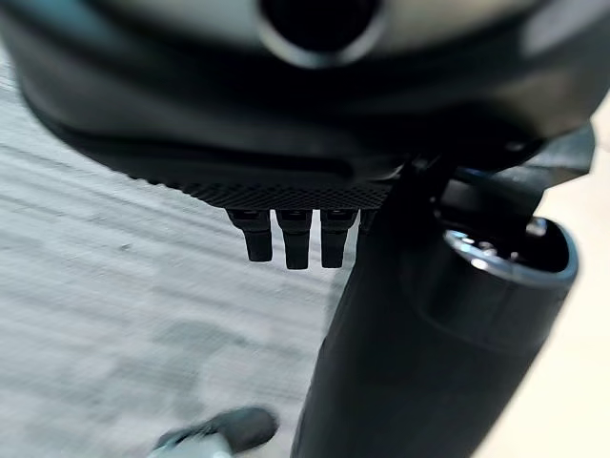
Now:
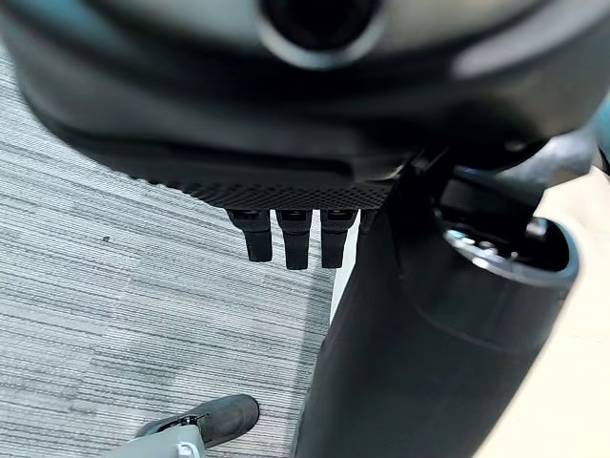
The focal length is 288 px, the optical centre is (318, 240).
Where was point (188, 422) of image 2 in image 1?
[208, 431]
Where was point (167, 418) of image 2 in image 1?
[186, 427]
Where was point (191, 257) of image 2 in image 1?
[208, 265]
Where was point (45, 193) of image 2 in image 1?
[64, 202]
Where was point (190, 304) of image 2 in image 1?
[208, 313]
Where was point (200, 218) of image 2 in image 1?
[216, 226]
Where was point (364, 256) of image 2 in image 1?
on the gripper
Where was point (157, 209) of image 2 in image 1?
[174, 217]
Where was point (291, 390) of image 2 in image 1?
hidden
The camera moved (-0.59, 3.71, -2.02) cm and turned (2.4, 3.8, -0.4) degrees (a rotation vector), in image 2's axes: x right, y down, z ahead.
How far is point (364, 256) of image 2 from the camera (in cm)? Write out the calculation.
Match in image 1: it moves with the camera, so can't triangulate
Depth by eye ≈ 6.8 cm
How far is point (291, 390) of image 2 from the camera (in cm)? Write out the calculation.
Match in image 1: hidden, so can't triangulate
Depth by eye ≈ 58.9 cm
